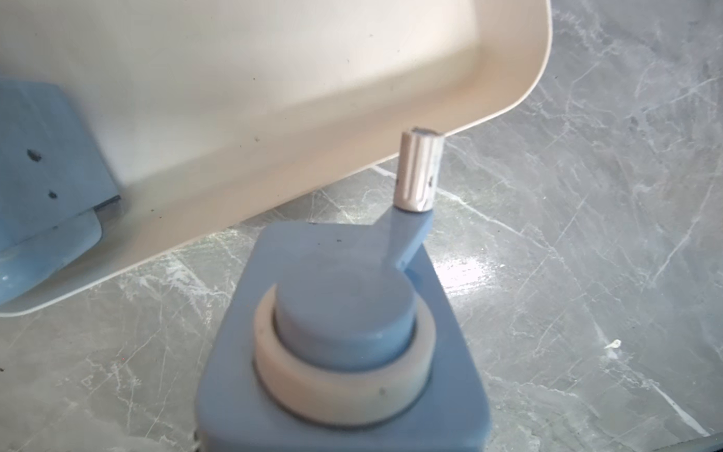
Measured from the camera, the spot at x=448, y=65 is 18.8 cm away.
The estimated distance from the spot at x=512, y=51 to the spot at x=631, y=246 is 16.6 cm.
Judging by eye, the spot at x=512, y=51 is 17.8 cm from the camera.
